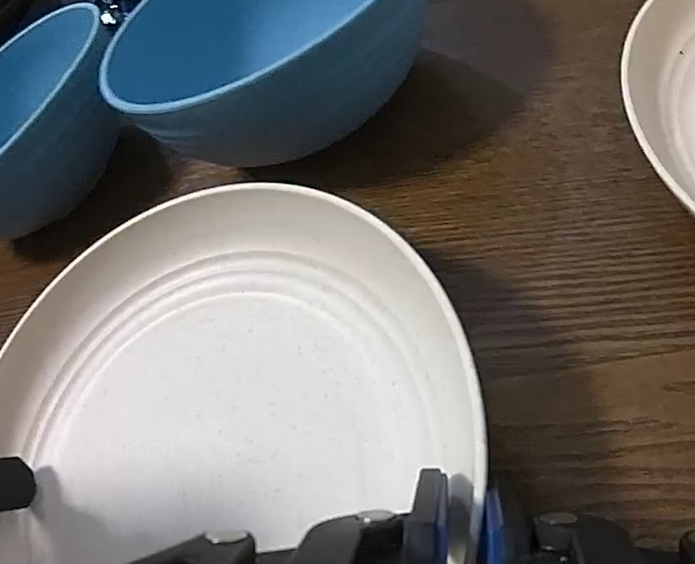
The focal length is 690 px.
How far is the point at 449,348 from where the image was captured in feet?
0.514

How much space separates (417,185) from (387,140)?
0.109 feet

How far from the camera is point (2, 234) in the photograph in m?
0.338

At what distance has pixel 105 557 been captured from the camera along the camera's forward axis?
193 mm

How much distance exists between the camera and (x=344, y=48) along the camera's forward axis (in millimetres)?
232

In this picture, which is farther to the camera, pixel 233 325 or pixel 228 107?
pixel 228 107

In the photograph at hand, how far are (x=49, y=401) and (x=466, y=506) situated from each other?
159 millimetres

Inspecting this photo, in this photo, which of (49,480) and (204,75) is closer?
(49,480)

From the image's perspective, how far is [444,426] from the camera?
0.158 meters

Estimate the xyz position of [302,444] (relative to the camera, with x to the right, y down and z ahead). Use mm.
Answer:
(-13, 44, 183)

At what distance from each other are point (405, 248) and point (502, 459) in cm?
7.4

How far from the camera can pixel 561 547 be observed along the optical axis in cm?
9.2

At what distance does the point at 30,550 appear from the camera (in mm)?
205

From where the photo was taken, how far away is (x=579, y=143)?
0.252m

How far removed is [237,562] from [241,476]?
10.7 cm

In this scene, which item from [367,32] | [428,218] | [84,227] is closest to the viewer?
[367,32]

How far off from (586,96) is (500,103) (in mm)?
37

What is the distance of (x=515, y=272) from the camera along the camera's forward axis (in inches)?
9.13

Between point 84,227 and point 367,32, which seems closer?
point 367,32

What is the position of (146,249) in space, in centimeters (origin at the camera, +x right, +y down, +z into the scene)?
(-6.9, -1.1, 22.8)

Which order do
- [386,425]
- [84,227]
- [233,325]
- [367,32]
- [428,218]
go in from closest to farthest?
[386,425] → [233,325] → [367,32] → [428,218] → [84,227]

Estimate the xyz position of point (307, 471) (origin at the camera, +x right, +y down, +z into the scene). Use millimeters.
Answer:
(-11, 50, 179)
